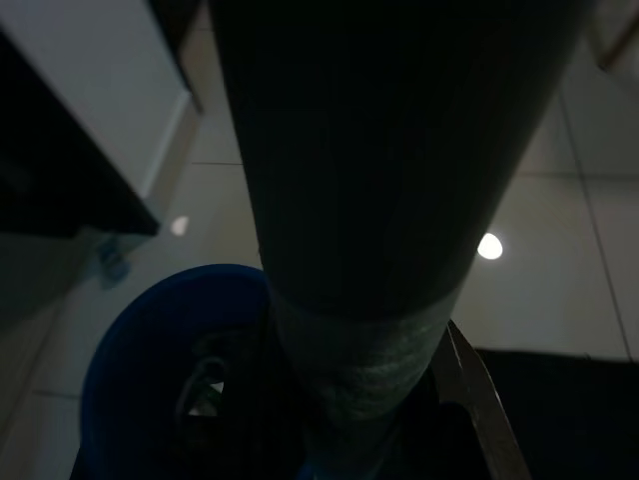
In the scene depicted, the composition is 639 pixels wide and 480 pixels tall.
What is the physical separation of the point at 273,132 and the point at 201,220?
2.811 feet

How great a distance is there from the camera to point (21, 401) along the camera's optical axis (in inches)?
29.85

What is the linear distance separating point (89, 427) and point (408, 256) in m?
0.479

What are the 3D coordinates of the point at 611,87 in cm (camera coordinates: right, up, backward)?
(68.5, 35.8, -94.7)

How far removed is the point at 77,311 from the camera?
809 millimetres

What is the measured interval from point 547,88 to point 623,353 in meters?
0.813

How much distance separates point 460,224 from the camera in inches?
2.01

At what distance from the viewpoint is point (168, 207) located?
89.6 cm

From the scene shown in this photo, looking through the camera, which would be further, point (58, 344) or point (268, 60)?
point (58, 344)

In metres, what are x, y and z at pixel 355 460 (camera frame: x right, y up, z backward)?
(0.007, -0.042, -0.077)

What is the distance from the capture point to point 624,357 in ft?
2.183

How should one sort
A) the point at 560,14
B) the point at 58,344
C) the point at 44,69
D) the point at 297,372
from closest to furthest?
the point at 560,14, the point at 297,372, the point at 44,69, the point at 58,344

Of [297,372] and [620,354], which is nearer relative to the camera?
[297,372]

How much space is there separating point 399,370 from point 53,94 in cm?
69.8

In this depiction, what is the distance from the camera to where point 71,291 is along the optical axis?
32.55 inches

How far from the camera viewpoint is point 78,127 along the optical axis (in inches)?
25.33

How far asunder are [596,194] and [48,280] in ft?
3.774

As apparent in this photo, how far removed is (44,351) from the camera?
0.787 meters

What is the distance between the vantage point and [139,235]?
0.869 m

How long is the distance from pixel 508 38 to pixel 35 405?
96.1cm

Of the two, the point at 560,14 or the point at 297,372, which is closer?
the point at 560,14

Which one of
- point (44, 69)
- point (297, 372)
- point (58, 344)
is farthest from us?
point (58, 344)

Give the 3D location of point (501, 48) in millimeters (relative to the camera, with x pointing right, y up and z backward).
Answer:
(17, 18, -37)
